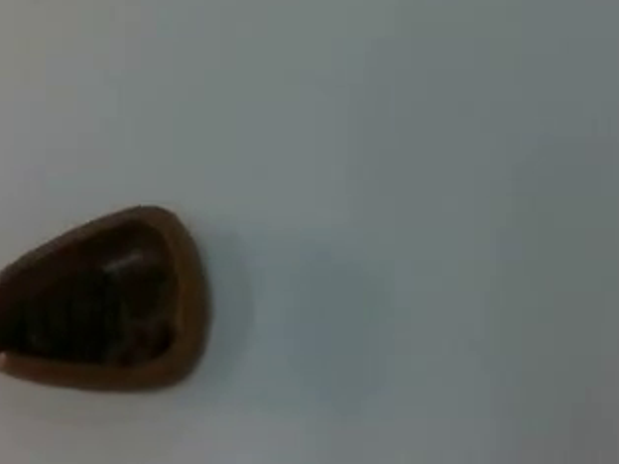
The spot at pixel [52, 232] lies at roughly 52.3 cm from the camera.
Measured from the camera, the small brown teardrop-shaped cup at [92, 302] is 48.9 cm away.
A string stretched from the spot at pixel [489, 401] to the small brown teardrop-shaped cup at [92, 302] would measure 16.3 cm.
